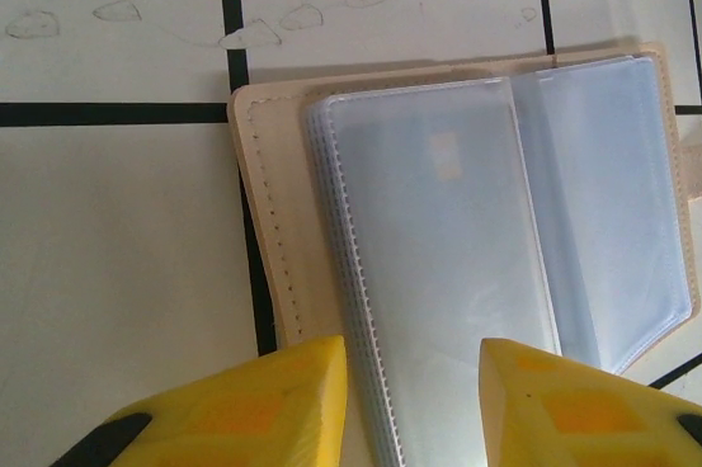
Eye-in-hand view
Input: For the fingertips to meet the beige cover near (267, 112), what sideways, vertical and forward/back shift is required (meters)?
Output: Left by 0.028 metres, up by 0.041 metres and forward by 0.023 metres
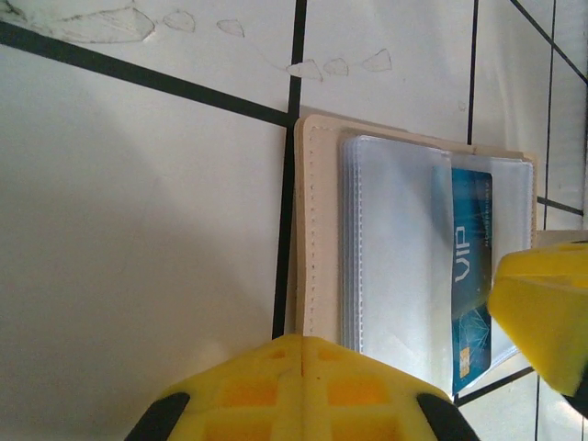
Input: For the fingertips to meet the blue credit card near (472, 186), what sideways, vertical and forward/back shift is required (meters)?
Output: Right by 0.069 metres, up by 0.022 metres and forward by 0.066 metres
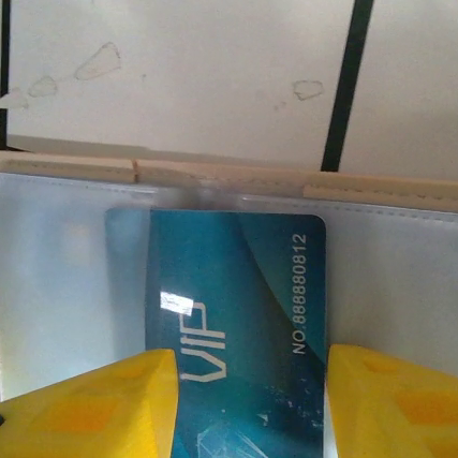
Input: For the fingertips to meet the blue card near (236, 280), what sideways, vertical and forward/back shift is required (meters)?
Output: Left by 0.003 metres, up by 0.017 metres and forward by 0.010 metres
